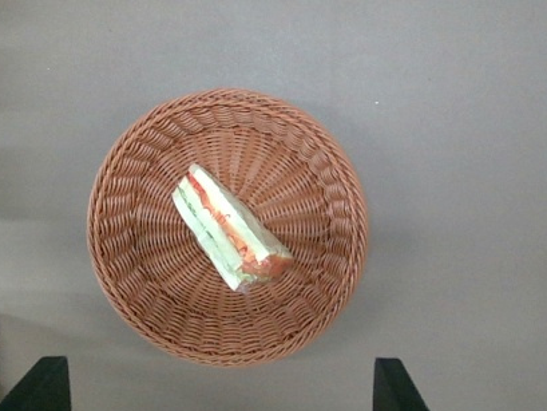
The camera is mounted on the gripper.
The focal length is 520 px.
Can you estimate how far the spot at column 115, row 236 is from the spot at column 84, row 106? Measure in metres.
0.152 metres
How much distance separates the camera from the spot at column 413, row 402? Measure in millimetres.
122 millimetres
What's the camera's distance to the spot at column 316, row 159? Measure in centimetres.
55.6 centimetres
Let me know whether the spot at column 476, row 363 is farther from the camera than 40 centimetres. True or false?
true
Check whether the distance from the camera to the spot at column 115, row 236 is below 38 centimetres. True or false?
false
